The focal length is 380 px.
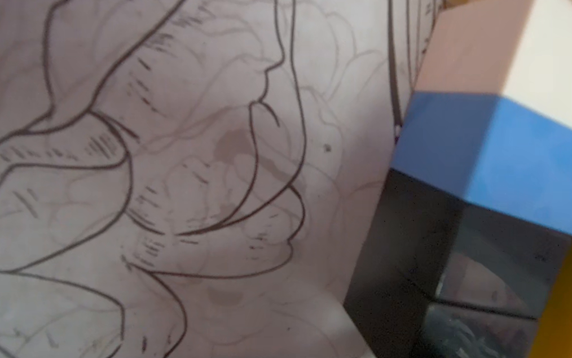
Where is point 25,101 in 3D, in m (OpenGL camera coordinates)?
(-0.049, 0.014, -0.080)

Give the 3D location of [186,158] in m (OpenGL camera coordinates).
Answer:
(-0.021, 0.004, -0.088)

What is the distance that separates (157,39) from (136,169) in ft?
0.084

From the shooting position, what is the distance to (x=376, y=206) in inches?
3.89

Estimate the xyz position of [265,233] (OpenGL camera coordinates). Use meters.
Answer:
(-0.004, -0.013, -0.095)

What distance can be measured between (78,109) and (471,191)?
0.256ft

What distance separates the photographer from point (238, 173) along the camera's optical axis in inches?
3.56

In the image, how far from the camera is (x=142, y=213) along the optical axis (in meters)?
0.088

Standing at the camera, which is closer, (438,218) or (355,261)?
(438,218)

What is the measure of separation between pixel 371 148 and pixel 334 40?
2.6cm

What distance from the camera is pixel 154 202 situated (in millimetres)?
88

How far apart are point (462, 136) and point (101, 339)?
0.090m

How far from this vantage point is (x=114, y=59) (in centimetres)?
8.1

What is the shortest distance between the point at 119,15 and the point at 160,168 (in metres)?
0.029

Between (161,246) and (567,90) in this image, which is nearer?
(567,90)

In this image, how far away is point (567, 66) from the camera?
0.218 feet

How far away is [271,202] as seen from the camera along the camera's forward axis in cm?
9.3

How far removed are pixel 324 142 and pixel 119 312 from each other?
2.35 inches

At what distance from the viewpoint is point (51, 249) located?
0.086 m

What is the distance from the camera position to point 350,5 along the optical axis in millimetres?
88

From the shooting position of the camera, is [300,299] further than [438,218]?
Yes
